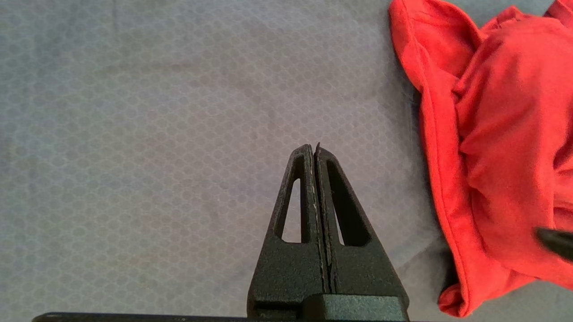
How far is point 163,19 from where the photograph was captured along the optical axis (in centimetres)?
19.9

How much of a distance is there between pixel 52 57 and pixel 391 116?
9.81 inches

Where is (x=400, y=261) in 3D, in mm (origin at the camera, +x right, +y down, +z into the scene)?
(98, 83, 250)

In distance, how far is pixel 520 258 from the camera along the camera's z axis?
0.234 metres

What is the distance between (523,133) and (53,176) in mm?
321

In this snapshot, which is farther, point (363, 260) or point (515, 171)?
point (515, 171)

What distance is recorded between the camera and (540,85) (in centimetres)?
20.6

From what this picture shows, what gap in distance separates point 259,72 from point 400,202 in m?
0.160

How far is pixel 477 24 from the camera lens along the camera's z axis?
0.274 meters

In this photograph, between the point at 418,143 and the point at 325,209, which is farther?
the point at 418,143

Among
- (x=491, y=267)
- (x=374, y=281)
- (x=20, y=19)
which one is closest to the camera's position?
(x=374, y=281)

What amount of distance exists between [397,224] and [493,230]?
0.077m

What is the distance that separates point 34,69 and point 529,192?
1.133 feet

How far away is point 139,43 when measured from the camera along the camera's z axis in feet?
0.639

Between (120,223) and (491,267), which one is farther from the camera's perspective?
(491,267)

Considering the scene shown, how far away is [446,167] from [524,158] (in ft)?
0.172

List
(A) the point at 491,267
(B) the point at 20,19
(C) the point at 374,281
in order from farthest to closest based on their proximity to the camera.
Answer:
1. (A) the point at 491,267
2. (B) the point at 20,19
3. (C) the point at 374,281

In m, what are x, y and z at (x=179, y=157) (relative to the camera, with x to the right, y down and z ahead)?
(-0.074, -0.005, 0.204)

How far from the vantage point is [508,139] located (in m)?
0.217

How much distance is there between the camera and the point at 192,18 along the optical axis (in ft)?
0.673

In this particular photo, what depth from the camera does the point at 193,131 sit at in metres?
0.206

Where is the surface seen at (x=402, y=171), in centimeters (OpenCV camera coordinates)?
(10.1, 0.6, 25.3)

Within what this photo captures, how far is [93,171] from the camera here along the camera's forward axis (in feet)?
0.618
